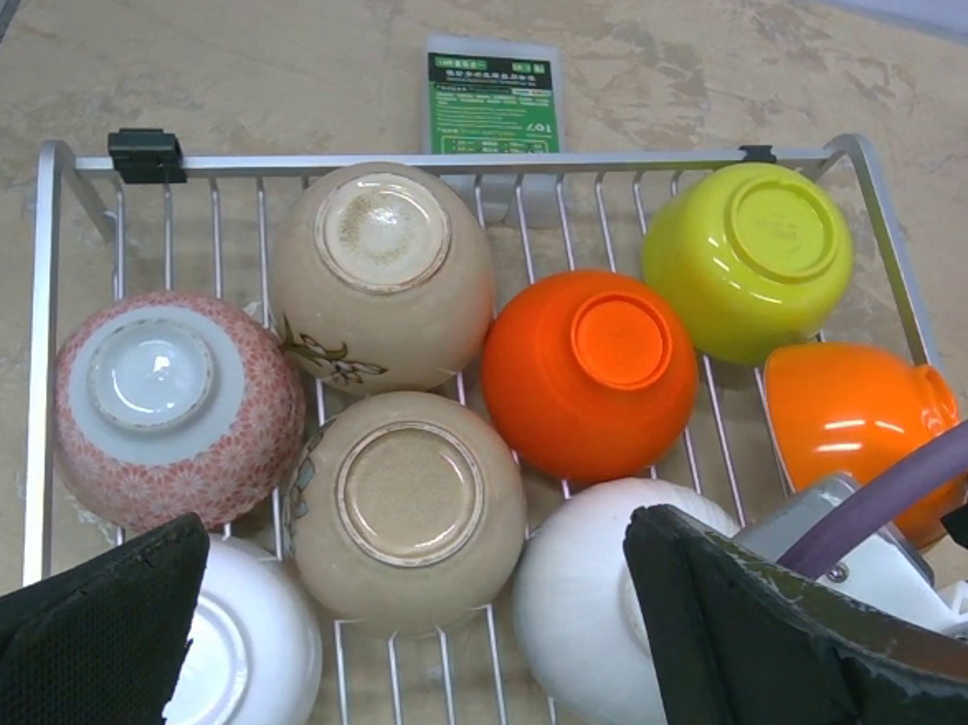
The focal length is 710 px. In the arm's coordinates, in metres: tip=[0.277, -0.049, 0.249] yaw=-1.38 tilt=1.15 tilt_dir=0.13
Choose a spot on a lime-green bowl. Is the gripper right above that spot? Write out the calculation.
Lime-green bowl: at (750, 253)
Going straight down, the gripper lands at: (396, 572)
Gap right in the image ≈ 0.168 m
Gap up in the image ≈ 0.156 m
Image right, in the arm's axes = (cos(yaw), sin(yaw)) = (cos(-1.38), sin(-1.38)) = (0.190, -0.982)
Image up, in the arm's axes = (-sin(yaw), cos(yaw)) = (0.982, 0.190)
Move = gap right × image right + gap up × image up = 0.168 × (0.190, -0.982) + 0.156 × (0.982, 0.190) = (0.185, -0.135) m
New position = tip + move = (0.277, -0.049) + (0.185, -0.135) = (0.462, -0.184) m
Distance to move = √(0.185² + (-0.135)²) = 0.229 m
Lined up (within 0.02 m)? 0.229 ≥ 0.02, so no
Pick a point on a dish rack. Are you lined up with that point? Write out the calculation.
Dish rack: at (593, 197)
Going straight down, the gripper lands at: (396, 572)
Gap right in the image ≈ 0.121 m
Gap up in the image ≈ 0.242 m
Image right, in the arm's axes = (cos(yaw), sin(yaw)) = (cos(-1.38), sin(-1.38)) = (0.190, -0.982)
Image up, in the arm's axes = (-sin(yaw), cos(yaw)) = (0.982, 0.190)
Move = gap right × image right + gap up × image up = 0.121 × (0.190, -0.982) + 0.242 × (0.982, 0.190) = (0.261, -0.073) m
New position = tip + move = (0.277, -0.049) + (0.261, -0.073) = (0.538, -0.122) m
Distance to move = √(0.261² + (-0.073)²) = 0.271 m
Lined up (within 0.02 m)? 0.271 ≥ 0.02, so no
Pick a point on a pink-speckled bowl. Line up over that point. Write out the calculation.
Pink-speckled bowl: at (180, 398)
Going straight down, the gripper lands at: (396, 572)
Gap right in the image ≈ -0.087 m
Gap up in the image ≈ 0.065 m
Image right, in the arm's axes = (cos(yaw), sin(yaw)) = (cos(-1.38), sin(-1.38)) = (0.190, -0.982)
Image up, in the arm's axes = (-sin(yaw), cos(yaw)) = (0.982, 0.190)
Move = gap right × image right + gap up × image up = -0.087 × (0.190, -0.982) + 0.065 × (0.982, 0.190) = (0.047, 0.098) m
New position = tip + move = (0.277, -0.049) + (0.047, 0.098) = (0.324, 0.049) m
Distance to move = √(0.047² + 0.098²) = 0.109 m
Already lined up (within 0.02 m)? 0.109 ≥ 0.02, so no
